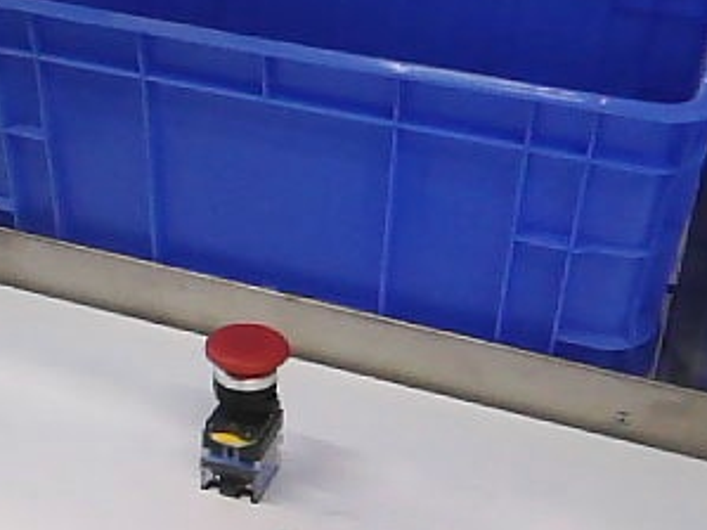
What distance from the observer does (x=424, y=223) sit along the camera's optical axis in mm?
600

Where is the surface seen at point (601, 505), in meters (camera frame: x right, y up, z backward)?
(0.117, -0.114, -0.560)

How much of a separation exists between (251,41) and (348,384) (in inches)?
7.44

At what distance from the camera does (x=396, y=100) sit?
22.22 inches

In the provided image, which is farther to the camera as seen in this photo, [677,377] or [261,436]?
[677,377]

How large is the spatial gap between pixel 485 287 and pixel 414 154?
0.082 m

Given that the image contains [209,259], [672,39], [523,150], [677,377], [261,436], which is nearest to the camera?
[261,436]

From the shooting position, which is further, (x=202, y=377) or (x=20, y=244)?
(x=20, y=244)

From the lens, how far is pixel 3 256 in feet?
2.275

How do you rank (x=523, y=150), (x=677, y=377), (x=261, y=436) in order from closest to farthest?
1. (x=261, y=436)
2. (x=523, y=150)
3. (x=677, y=377)

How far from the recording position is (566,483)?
571 millimetres

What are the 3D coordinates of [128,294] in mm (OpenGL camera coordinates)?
(-132, -17, -676)

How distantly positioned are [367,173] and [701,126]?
0.158 metres

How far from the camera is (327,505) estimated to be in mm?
539

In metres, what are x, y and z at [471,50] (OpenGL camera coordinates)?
(0.084, 0.153, -0.857)

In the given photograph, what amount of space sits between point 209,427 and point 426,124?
0.586 ft

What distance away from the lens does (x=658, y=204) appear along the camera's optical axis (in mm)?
556

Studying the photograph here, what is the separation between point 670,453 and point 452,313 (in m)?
0.130

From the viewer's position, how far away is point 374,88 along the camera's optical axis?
0.566 meters

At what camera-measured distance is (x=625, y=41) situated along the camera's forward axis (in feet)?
2.695

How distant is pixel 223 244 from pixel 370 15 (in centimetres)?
29.0

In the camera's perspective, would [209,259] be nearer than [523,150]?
No

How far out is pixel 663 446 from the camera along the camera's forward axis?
1.997 feet
